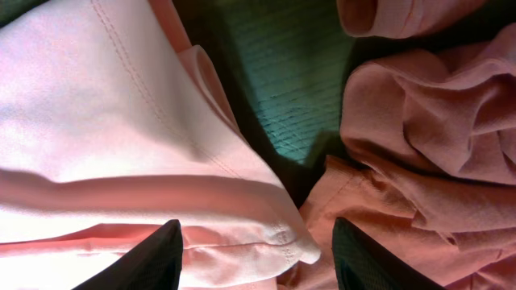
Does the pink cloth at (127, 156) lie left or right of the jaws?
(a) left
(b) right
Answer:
a
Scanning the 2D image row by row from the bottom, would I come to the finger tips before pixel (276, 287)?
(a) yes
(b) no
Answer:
b
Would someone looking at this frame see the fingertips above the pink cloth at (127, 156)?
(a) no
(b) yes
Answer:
a
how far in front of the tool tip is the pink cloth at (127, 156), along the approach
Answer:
2.3 cm
